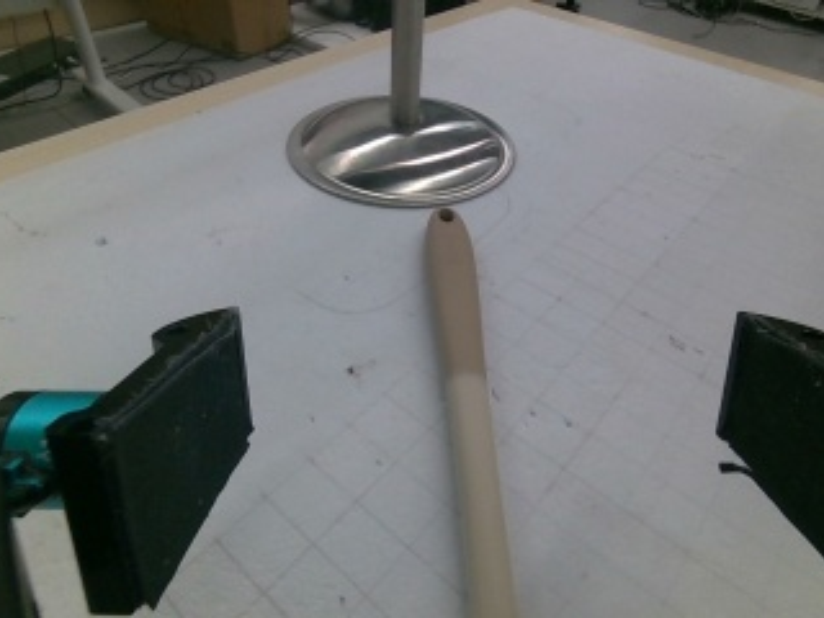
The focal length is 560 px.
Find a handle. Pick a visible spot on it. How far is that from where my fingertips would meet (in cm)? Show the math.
Where the fingertips would meet: pixel (475, 345), depth ≈ 11.4 cm
Handle: pixel (464, 387), depth ≈ 20.9 cm
Ahead = object depth − fingertip depth = 20.9 − 11.4 = 9.5 cm
Right of the fingertips ≈ 0.4 cm
Down from the fingertips ≈ 2.2 cm
Total distance = √(ahead² + right² + down²) = √(9.5² + 0.4² + 2.2²) = 9.8 cm
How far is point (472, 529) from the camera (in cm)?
17.7
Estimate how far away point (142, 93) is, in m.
1.82
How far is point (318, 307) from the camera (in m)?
0.26
